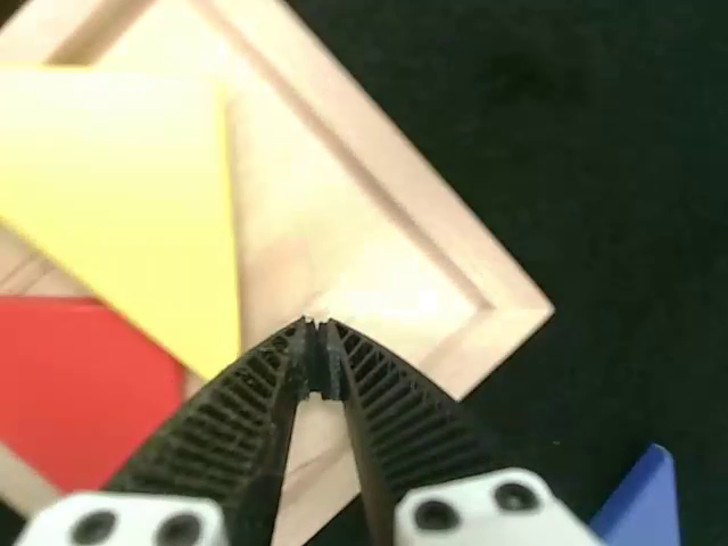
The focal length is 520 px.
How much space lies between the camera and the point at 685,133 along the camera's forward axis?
0.128m

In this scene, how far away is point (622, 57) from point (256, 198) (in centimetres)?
9.3

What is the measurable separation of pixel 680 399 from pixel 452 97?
102 millimetres

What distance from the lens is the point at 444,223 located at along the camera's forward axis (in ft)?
0.397

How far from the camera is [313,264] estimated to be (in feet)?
0.397

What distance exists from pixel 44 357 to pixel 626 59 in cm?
14.8

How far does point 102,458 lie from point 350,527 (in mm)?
63

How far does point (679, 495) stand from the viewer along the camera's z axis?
146 mm

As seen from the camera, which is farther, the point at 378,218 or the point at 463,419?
the point at 378,218

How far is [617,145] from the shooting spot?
12.7cm

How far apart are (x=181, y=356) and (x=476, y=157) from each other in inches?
3.18

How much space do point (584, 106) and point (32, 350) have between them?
0.446 ft

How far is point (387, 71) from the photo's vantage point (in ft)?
0.385

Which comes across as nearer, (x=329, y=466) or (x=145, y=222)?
(x=145, y=222)

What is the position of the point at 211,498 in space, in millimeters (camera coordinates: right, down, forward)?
(-22, 36, 79)

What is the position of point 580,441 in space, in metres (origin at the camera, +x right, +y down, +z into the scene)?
(0.060, 0.047, 0.139)

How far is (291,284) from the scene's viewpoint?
0.121m

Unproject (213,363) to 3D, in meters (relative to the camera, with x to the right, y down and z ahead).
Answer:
(-0.031, 0.021, 0.112)

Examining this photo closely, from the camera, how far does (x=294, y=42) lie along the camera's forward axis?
11.1 cm

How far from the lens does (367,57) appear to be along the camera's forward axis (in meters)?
0.116

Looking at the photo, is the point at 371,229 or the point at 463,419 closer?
the point at 463,419
